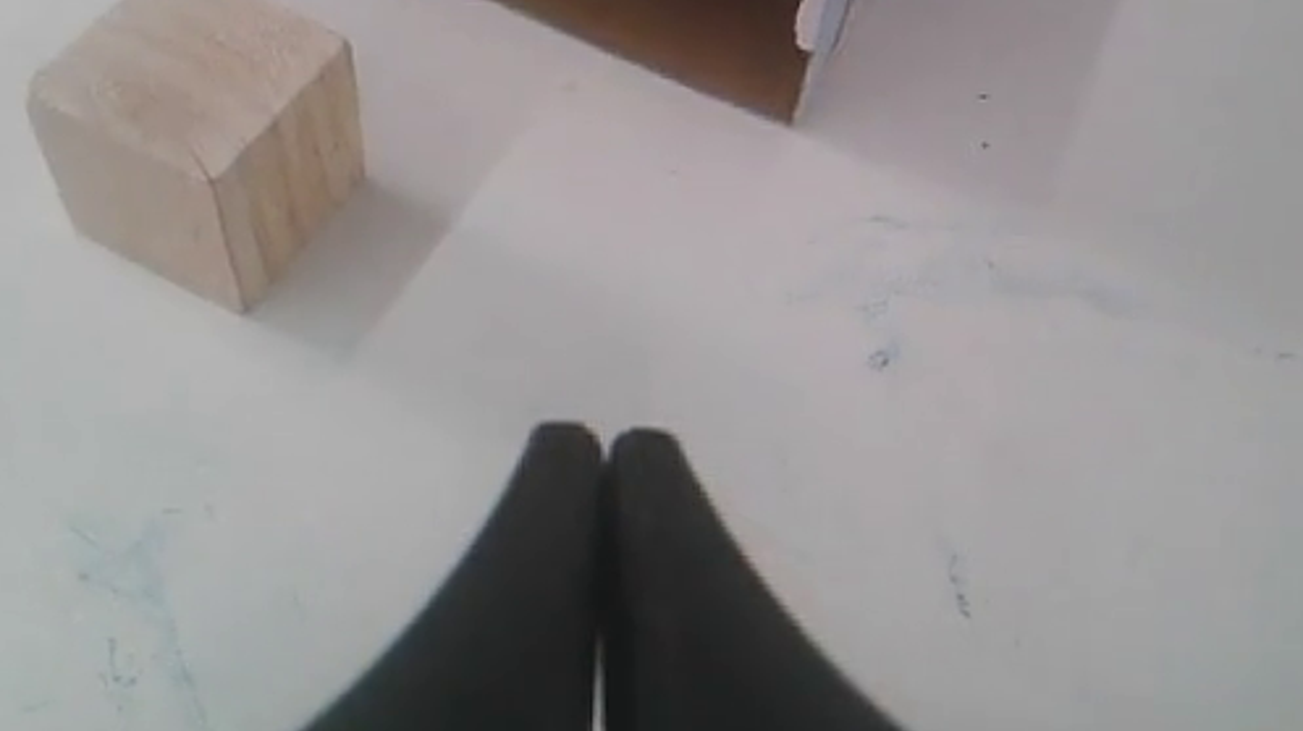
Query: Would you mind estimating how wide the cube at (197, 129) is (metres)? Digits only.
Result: 0.090
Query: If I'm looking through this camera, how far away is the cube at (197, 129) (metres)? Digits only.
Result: 0.333
